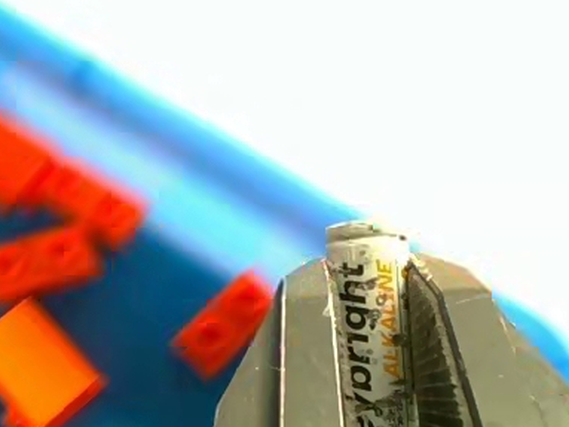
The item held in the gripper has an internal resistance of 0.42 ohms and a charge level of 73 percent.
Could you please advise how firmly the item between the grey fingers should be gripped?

Gently, without crushing or puncturing it

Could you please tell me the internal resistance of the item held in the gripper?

Its internal resistance is 0.42 ohms.

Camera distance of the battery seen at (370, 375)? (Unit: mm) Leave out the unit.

91

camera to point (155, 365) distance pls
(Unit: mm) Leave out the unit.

168

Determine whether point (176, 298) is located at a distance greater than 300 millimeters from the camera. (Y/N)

N

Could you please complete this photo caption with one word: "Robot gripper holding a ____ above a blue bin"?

Battery

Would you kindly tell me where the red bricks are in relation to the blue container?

The red bricks are inside the blue container.

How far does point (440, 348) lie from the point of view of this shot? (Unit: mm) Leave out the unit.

69

